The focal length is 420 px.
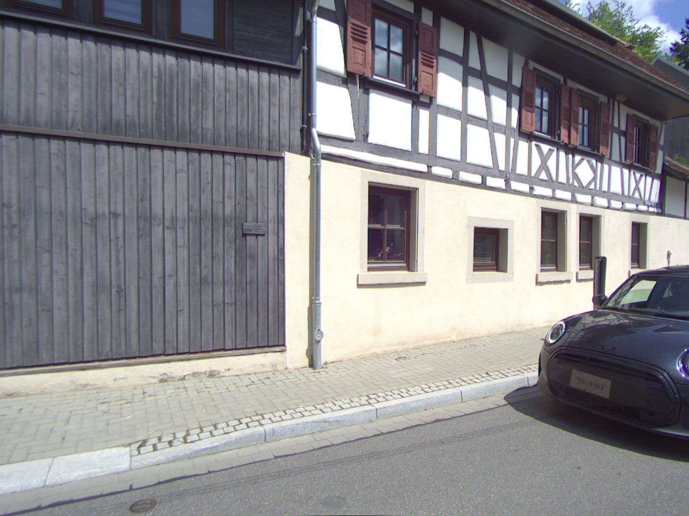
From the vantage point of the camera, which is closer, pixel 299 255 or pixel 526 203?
pixel 299 255

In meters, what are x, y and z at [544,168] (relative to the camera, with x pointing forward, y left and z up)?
(8.68, -4.13, 1.78)

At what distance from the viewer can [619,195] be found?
35.1 feet

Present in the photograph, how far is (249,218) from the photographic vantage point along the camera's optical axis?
16.3ft

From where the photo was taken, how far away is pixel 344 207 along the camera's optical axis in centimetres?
560

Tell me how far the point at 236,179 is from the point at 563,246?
23.0 feet

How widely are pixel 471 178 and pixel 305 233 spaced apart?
3433 mm

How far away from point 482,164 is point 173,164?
5194 millimetres

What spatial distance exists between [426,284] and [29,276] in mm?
4910

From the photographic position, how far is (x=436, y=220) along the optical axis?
6.56 metres

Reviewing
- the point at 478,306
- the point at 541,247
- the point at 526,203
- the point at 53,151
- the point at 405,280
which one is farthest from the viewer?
the point at 541,247

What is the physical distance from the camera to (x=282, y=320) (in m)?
5.13

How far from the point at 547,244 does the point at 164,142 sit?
25.4 feet

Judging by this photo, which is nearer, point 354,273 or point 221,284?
point 221,284

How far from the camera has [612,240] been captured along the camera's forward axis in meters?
10.1

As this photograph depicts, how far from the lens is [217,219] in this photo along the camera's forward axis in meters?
4.88

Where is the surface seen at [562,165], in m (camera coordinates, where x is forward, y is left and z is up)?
(9.10, -4.73, 1.92)

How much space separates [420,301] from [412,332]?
0.47 m

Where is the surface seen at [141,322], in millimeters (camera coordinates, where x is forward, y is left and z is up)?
(4594, 2178, -668)

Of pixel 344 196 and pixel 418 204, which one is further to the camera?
pixel 418 204

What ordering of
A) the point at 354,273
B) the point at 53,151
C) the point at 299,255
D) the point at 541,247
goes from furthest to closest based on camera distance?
the point at 541,247, the point at 354,273, the point at 299,255, the point at 53,151

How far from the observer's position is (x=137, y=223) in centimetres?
456

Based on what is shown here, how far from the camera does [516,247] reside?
303 inches
